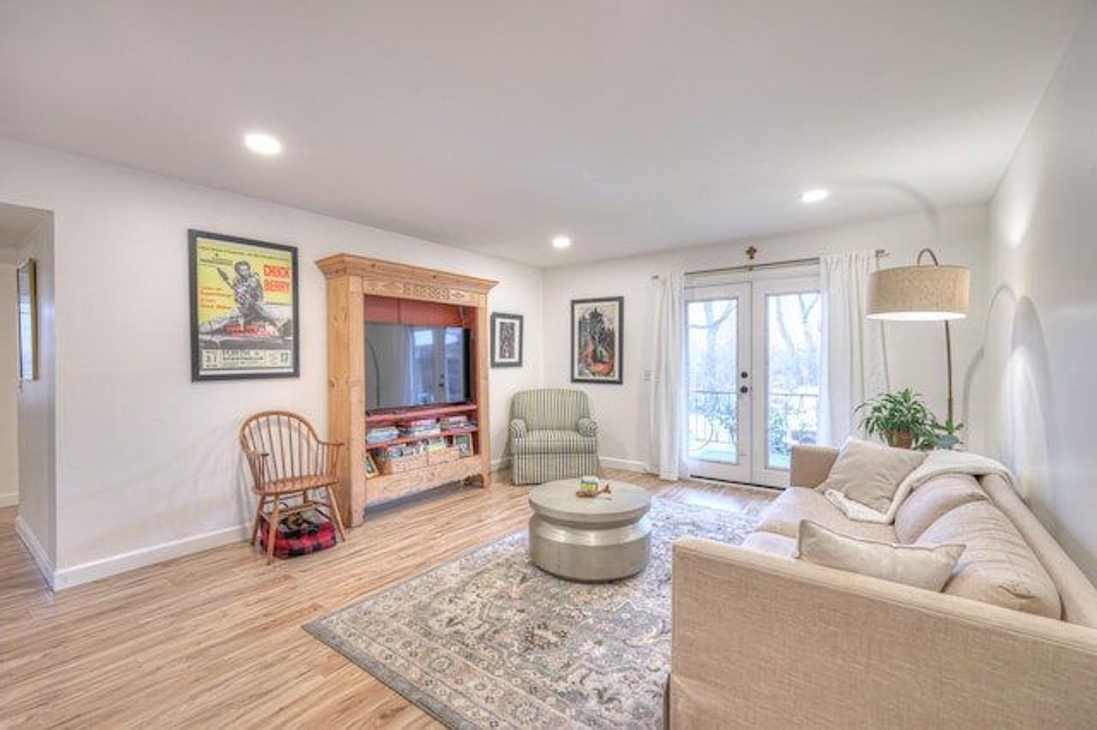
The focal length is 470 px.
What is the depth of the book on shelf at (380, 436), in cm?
399.6
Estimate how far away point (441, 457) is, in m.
4.354
